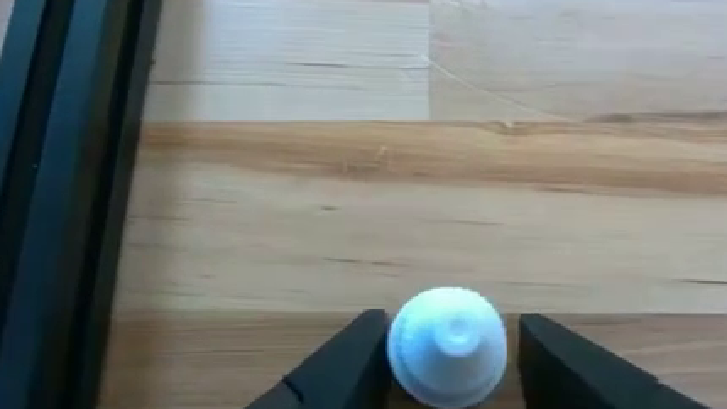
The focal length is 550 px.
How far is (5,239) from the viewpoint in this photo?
103mm

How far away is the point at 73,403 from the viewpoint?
0.100 meters

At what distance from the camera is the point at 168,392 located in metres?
0.106

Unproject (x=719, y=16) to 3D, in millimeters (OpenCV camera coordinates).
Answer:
(79, -42, 118)

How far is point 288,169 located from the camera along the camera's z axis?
4.65 inches

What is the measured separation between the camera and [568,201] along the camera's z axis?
0.356ft

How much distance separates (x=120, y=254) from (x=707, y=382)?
118 mm

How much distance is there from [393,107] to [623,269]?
5.8 cm

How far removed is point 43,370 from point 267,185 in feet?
0.172

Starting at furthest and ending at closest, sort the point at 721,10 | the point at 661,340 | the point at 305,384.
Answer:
the point at 721,10 > the point at 661,340 > the point at 305,384

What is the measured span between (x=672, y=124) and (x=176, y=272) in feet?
0.352

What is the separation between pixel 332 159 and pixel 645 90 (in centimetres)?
6.8

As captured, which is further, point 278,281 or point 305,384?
point 278,281

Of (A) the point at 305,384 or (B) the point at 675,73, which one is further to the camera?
(B) the point at 675,73

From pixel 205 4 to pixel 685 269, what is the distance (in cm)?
12.0

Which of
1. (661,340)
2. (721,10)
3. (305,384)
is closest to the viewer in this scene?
(305,384)

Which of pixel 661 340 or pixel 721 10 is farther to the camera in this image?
pixel 721 10

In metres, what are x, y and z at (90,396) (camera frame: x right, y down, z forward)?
(-0.051, 0.036, 0.104)

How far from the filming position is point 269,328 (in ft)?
0.353

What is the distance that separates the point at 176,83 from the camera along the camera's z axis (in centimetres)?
12.8

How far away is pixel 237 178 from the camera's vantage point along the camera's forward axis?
119mm

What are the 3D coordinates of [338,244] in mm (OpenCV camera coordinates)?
(-5, 8, 112)

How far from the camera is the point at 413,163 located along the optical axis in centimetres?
11.5
